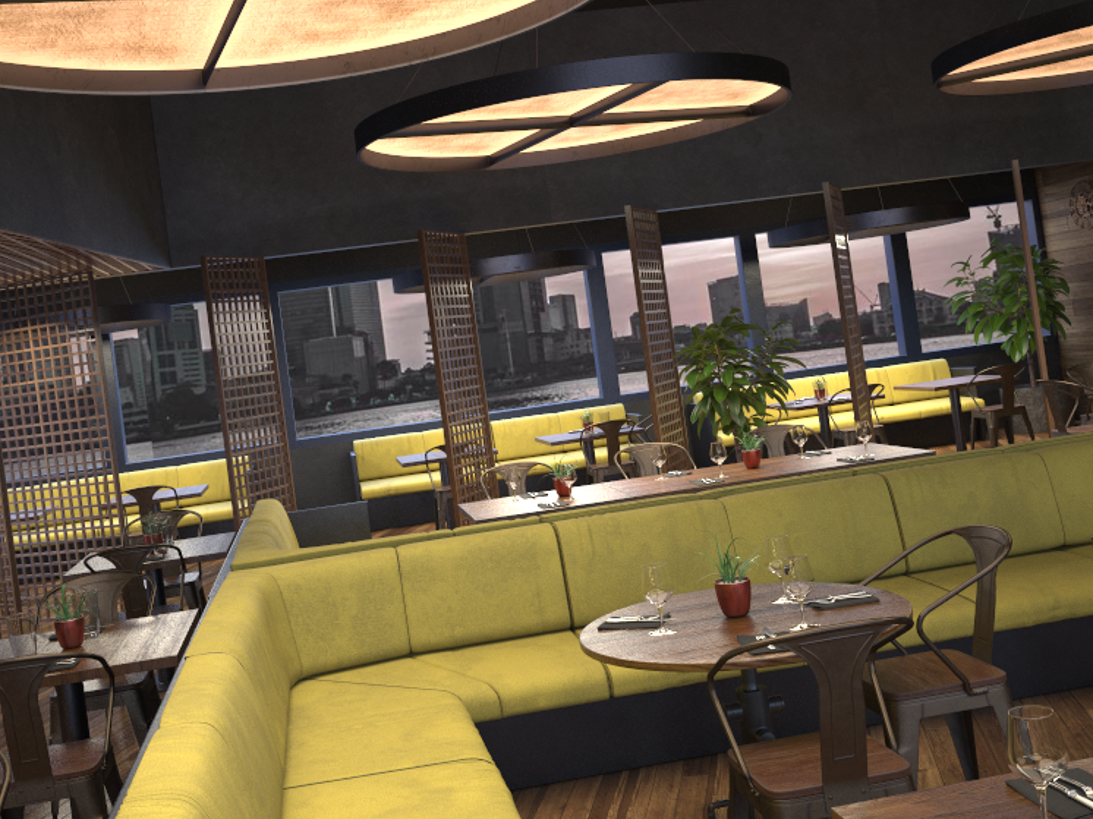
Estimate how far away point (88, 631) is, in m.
5.256
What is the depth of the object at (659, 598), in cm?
395.2
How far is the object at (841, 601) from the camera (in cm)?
404.6
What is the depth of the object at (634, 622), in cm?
411.8
